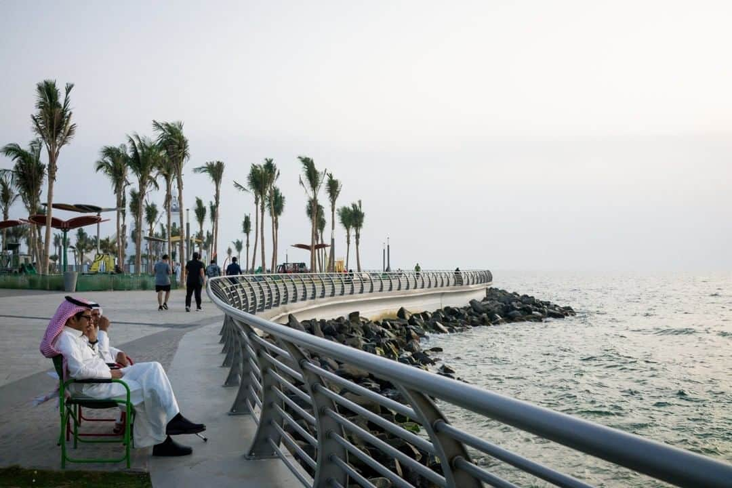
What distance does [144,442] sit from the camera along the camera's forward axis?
508 cm

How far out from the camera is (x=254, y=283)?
61.9 feet

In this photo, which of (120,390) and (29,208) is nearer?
(120,390)

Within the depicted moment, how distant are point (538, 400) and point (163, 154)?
1447 inches

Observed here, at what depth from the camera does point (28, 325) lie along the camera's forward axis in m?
16.4

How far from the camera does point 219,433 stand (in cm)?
610

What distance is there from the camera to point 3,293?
32.0 m

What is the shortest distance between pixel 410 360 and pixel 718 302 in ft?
206

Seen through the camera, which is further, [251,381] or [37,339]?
[37,339]

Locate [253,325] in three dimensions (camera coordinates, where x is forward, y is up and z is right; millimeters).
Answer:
(5277, -619, -850)

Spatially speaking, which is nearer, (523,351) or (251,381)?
(251,381)

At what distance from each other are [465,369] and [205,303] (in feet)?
34.4

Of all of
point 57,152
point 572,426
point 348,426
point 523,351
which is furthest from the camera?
point 57,152

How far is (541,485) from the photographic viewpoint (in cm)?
945

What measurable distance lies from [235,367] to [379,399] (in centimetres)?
582

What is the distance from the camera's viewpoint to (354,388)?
3316 millimetres

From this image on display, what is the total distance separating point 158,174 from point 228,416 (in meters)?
45.5

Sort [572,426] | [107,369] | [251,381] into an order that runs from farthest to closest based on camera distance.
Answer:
1. [251,381]
2. [107,369]
3. [572,426]

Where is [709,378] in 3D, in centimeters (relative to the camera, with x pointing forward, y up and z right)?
(2223, -430, 1096)

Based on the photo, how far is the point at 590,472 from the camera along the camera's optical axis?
1037 cm

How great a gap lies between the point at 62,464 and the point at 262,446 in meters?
1.43

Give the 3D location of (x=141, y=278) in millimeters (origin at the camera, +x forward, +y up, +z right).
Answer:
(37750, -1855, -12143)

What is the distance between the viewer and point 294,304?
72.7 feet
